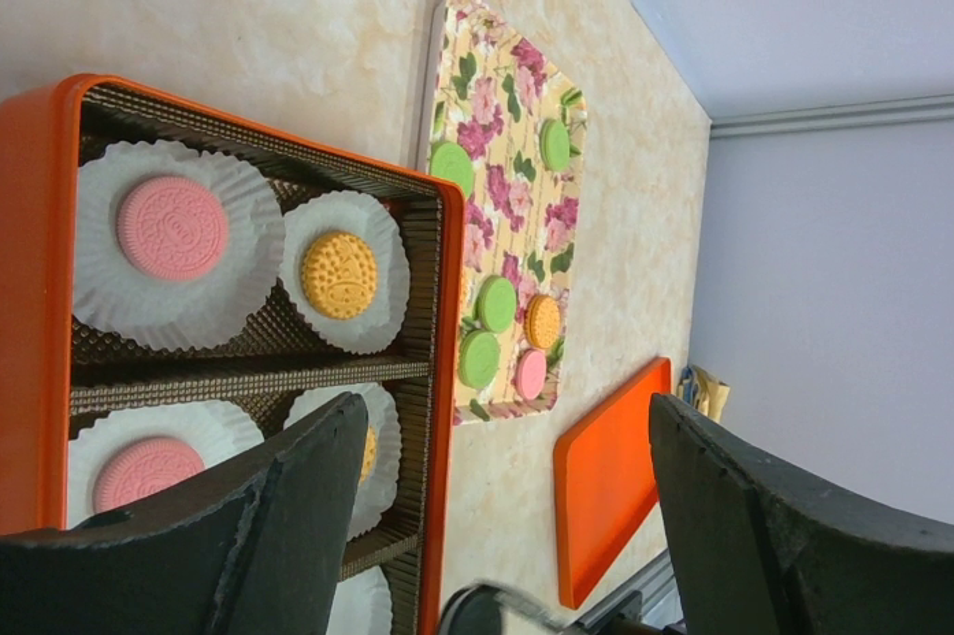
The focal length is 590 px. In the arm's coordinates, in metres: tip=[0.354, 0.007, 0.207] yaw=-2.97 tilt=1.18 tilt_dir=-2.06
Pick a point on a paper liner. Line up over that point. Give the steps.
Paper liner: at (174, 315)
Where the gripper would land: (167, 362)
Gap right in the picture ≈ 0.010 m
Gap up in the picture ≈ 0.019 m
Picture right, in the arm's axes = (cos(yaw), sin(yaw)) = (cos(-2.97), sin(-2.97)) = (-0.985, -0.171)
Picture up, in the arm's axes = (-sin(yaw), cos(yaw)) = (0.171, -0.985)
Move = gap right × picture right + gap up × picture up = 0.010 × (-0.985, -0.171) + 0.019 × (0.171, -0.985) = (-0.007, -0.020) m
Goal = tip + move = (0.354, 0.007) + (-0.007, -0.020) = (0.347, -0.013) m
Distance to move = √((-0.007)² + (-0.020)²) = 0.021 m
Lined up before the move (within 0.02 m)? 0.021 ≥ 0.02, so no
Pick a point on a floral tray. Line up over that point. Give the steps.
Floral tray: at (497, 89)
Where the gripper would land: (167, 362)
Gap right in the picture ≈ 0.258 m
Gap up in the picture ≈ 0.186 m
Picture right, in the arm's axes = (cos(yaw), sin(yaw)) = (cos(-2.97), sin(-2.97)) = (-0.985, -0.171)
Picture up, in the arm's axes = (-sin(yaw), cos(yaw)) = (0.171, -0.985)
Move = gap right × picture right + gap up × picture up = 0.258 × (-0.985, -0.171) + 0.186 × (0.171, -0.985) = (-0.222, -0.227) m
Goal = tip + move = (0.354, 0.007) + (-0.222, -0.227) = (0.132, -0.220) m
Distance to move = √((-0.222)² + (-0.227)²) = 0.318 m
Lined up before the move (within 0.02 m)? 0.318 ≥ 0.02, so no
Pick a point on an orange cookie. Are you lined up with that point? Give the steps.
Orange cookie: at (541, 327)
Where the gripper would land: (167, 362)
Gap right in the picture ≈ 0.325 m
Gap up in the picture ≈ 0.000 m
Picture right, in the arm's axes = (cos(yaw), sin(yaw)) = (cos(-2.97), sin(-2.97)) = (-0.985, -0.171)
Picture up, in the arm's axes = (-sin(yaw), cos(yaw)) = (0.171, -0.985)
Move = gap right × picture right + gap up × picture up = 0.325 × (-0.985, -0.171) + 0.000 × (0.171, -0.985) = (-0.320, -0.056) m
Goal = tip + move = (0.354, 0.007) + (-0.320, -0.056) = (0.034, -0.049) m
Distance to move = √((-0.320)² + (-0.056)²) = 0.325 m
Lined up (within 0.02 m)? 0.325 ≥ 0.02, so no
